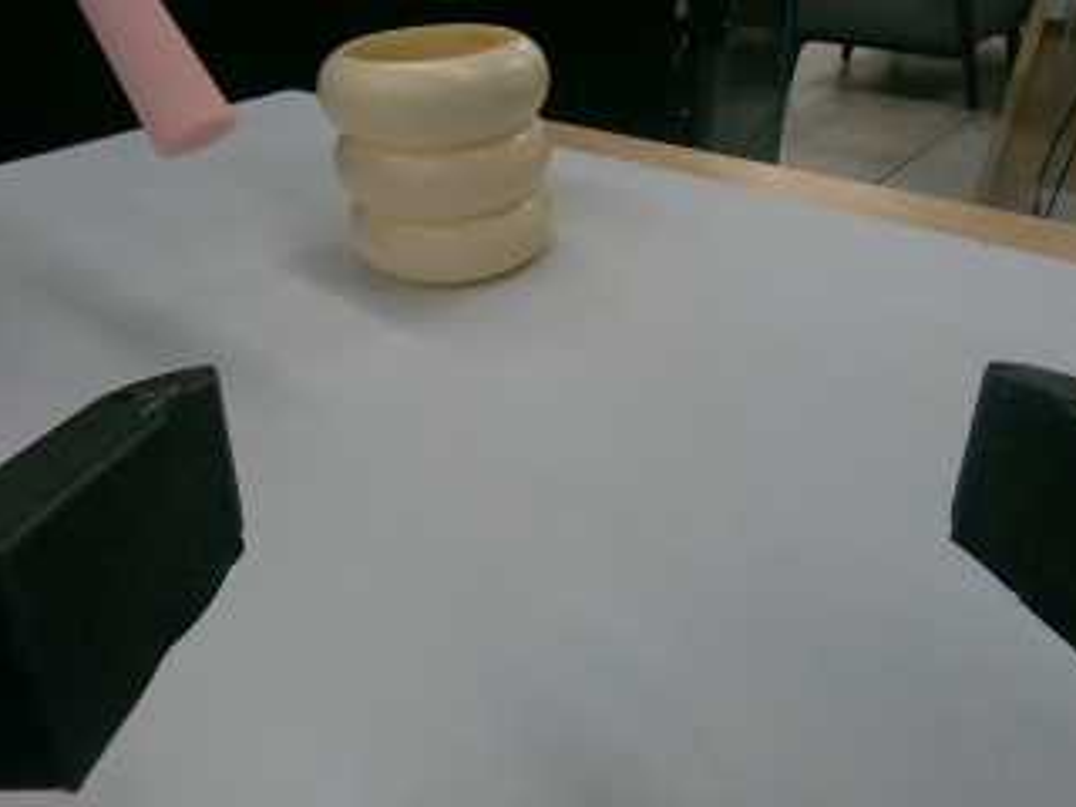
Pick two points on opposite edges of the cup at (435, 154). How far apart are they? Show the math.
Real span ≈ 9.8 cm
Endpoints: (335, 157), (551, 152)
Span in the image = √((551 − 335)² + (157 − 152)²) = 216 px
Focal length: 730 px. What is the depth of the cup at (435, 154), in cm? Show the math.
Depth = focal length × real span ÷ span in the image = 730 × 9.8 ÷ 216 = 33.1 cm
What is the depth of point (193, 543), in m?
0.080
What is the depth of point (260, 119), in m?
0.610
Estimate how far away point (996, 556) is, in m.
0.087
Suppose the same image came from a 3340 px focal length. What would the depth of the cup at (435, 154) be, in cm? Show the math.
Depth = focal length × real span ÷ span in the image = 3340 × 9.8 ÷ 216 = 151.5 cm
